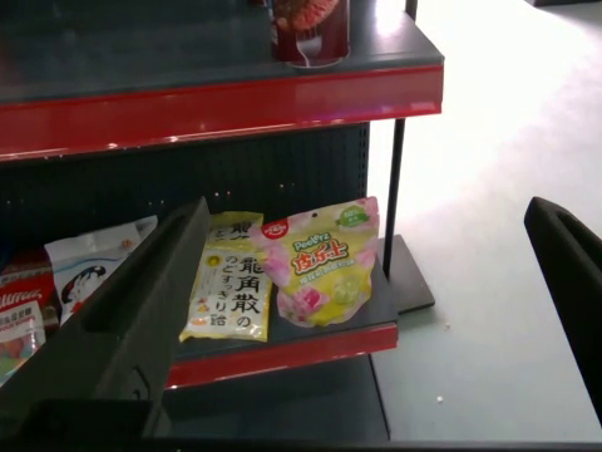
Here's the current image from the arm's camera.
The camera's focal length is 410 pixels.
In this image, the depth of the spot at column 587, row 101 is roughly 202cm.
Subtracting the depth of the spot at column 0, row 116 from that of the spot at column 422, row 205 gives 127cm.
The spot at column 40, row 221 is at a depth of 80cm.
The spot at column 556, row 64 is at a depth of 228cm.
